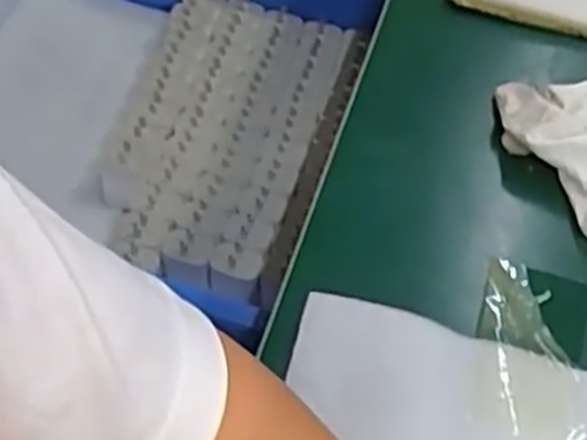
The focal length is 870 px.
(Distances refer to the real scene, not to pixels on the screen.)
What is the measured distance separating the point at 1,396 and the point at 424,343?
0.710ft

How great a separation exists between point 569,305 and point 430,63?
183mm

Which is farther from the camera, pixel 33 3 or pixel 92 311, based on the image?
pixel 33 3

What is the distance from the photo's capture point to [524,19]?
566 mm

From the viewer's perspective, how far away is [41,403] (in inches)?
10.82

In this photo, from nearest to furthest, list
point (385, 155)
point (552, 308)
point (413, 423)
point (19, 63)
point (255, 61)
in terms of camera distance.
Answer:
point (413, 423)
point (552, 308)
point (385, 155)
point (255, 61)
point (19, 63)

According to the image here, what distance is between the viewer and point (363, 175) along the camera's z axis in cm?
48.7

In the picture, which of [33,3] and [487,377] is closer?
[487,377]

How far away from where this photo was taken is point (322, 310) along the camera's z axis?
0.43 meters

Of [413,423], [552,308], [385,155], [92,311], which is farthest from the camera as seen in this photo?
[385,155]

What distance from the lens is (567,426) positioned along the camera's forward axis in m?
0.41

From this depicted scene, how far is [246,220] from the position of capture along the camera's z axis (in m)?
0.70

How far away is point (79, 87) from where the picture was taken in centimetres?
87.0

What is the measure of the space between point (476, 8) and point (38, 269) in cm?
39.0

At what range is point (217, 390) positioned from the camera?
313mm

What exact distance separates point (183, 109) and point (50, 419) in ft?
1.68

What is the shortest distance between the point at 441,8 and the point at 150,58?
0.36 metres

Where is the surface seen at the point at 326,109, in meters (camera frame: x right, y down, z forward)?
(0.029, -0.099, 0.772)

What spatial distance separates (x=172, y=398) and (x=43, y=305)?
0.189 feet

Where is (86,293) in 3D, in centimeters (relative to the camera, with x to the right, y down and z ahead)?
(-6.8, 2.4, 28.5)

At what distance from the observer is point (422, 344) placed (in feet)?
1.38

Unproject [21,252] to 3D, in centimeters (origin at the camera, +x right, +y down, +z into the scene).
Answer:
(-8.2, 1.0, 26.5)
